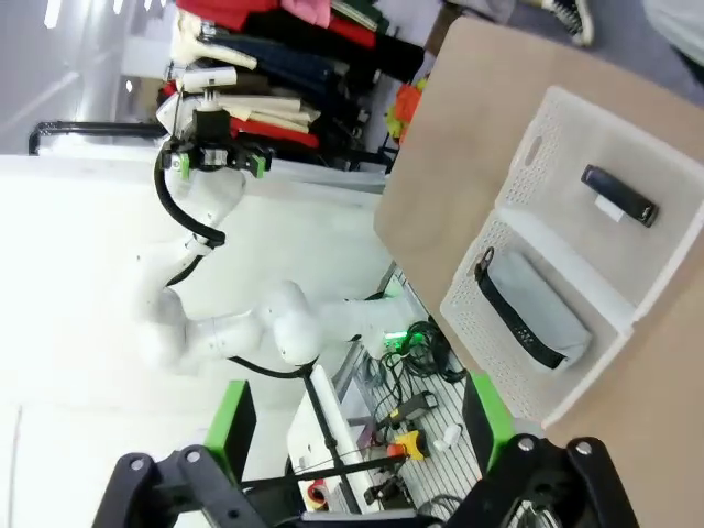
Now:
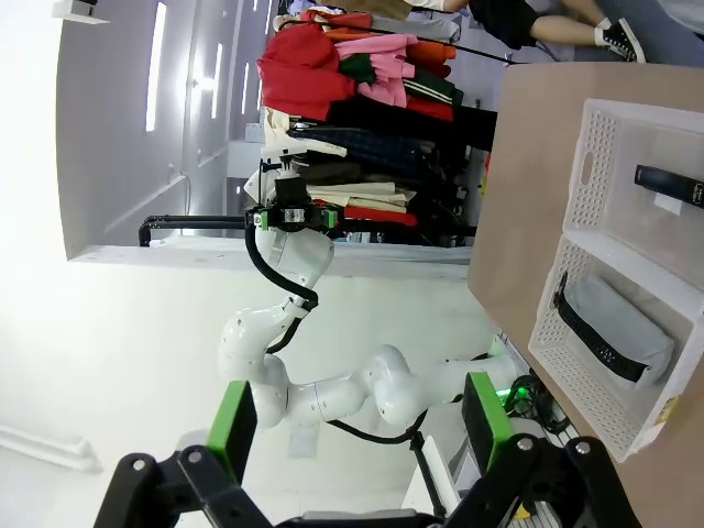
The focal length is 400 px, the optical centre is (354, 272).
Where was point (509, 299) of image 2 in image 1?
[419, 251]
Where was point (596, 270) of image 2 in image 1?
[518, 245]
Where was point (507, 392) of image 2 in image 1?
[403, 334]
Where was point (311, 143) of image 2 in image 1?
[221, 52]
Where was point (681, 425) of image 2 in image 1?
[587, 410]
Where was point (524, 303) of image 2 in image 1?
[435, 258]
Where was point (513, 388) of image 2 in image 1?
[409, 332]
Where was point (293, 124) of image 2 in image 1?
[204, 30]
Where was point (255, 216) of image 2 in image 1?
[174, 158]
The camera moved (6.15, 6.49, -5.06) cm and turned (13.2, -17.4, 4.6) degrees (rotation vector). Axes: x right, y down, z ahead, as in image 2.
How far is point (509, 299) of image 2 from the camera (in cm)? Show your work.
Same point in image 1: (419, 251)
Lens distortion: too large to triangulate
Estimated depth ~ 84.4 cm
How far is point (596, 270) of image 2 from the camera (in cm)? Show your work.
Same point in image 1: (518, 245)
Lens distortion: too large to triangulate
Estimated depth ~ 56.5 cm
